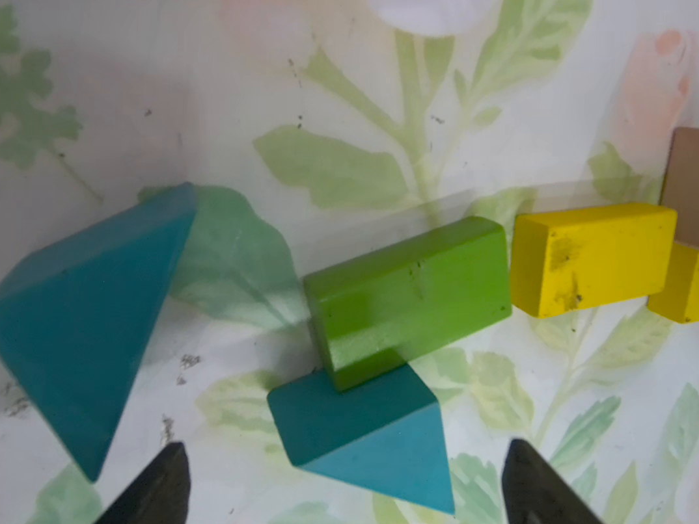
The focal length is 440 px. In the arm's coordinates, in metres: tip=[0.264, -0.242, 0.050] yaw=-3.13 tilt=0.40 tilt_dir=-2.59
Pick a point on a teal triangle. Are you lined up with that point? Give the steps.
Teal triangle: at (363, 446)
Where the gripper would land: (315, 387)
Error right in the picture ~ 0.008 m
Error up in the picture ~ -0.007 m
Picture right, in the arm's axes = (cos(yaw), sin(yaw)) = (cos(-3.13), sin(-3.13)) = (-1.000, -0.012)
Picture up, in the arm's axes = (-sin(yaw), cos(yaw)) = (0.012, -1.000)
Move = error right * picture right + error up * picture up = 0.008 * (-1.000, -0.012) + (-0.007) * (0.012, -1.000) = (-0.008, 0.007) m
Goal = tip + move = (0.264, -0.242) + (-0.008, 0.007) = (0.256, -0.235) m
Distance to move = sqrt((-0.008)**2 + 0.007**2) = 0.011 m
Lined up (within 0.02 m)? 0.011 < 0.02, so yes
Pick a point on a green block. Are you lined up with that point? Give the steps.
Green block: at (409, 297)
Where the gripper would land: (315, 387)
Error right in the picture ~ 0.027 m
Error up in the picture ~ 0.023 m
Picture right, in the arm's axes = (cos(yaw), sin(yaw)) = (cos(-3.13), sin(-3.13)) = (-1.000, -0.012)
Picture up, in the arm's axes = (-sin(yaw), cos(yaw)) = (0.012, -1.000)
Move = error right * picture right + error up * picture up = 0.027 * (-1.000, -0.012) + 0.023 * (0.012, -1.000) = (-0.027, -0.023) m
Goal = tip + move = (0.264, -0.242) + (-0.027, -0.023) = (0.237, -0.265) m
Distance to move = sqrt((-0.027)**2 + (-0.023)**2) = 0.035 m
Lined up (within 0.02 m)? 0.035 >= 0.02, so no
